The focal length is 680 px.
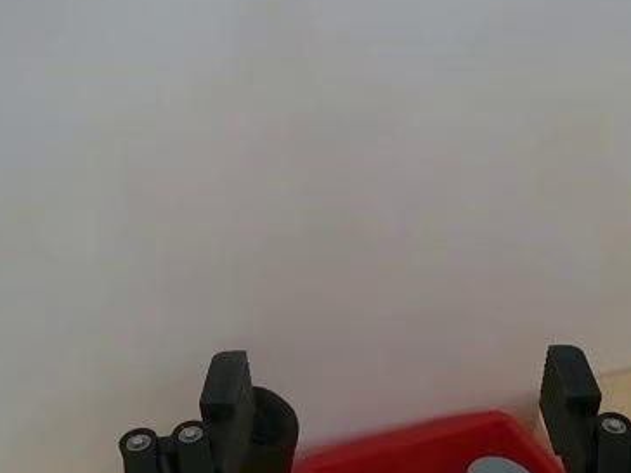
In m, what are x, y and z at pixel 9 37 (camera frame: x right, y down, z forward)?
(-0.121, -0.078, 0.291)

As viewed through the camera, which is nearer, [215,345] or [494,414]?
[215,345]

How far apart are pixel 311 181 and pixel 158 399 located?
0.159 meters

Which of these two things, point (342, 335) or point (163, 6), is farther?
point (342, 335)

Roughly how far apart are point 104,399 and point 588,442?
12.13 inches

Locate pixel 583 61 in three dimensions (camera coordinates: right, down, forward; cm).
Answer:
(15.8, -10.3, 40.0)

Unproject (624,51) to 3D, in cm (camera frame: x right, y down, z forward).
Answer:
(18.7, -11.2, 40.9)

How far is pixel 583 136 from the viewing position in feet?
1.404

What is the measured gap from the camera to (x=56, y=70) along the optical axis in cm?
30.2

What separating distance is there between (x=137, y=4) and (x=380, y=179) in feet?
0.493

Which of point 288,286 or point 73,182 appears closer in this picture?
point 73,182

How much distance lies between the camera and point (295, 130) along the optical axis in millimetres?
351

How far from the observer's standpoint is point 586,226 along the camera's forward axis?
1.541 feet

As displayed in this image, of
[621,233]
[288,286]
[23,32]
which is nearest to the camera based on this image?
[23,32]

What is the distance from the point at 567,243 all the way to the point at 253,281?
22.9 centimetres

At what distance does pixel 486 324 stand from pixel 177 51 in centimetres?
28.0

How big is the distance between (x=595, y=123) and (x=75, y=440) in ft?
1.214

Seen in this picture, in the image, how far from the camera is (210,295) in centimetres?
38.2

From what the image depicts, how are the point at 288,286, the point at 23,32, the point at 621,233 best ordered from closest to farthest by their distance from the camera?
the point at 23,32, the point at 288,286, the point at 621,233

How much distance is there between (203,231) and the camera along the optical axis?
1.183 ft

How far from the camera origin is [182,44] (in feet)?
1.030

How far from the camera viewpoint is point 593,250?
0.486m

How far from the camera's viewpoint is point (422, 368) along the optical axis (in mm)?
466
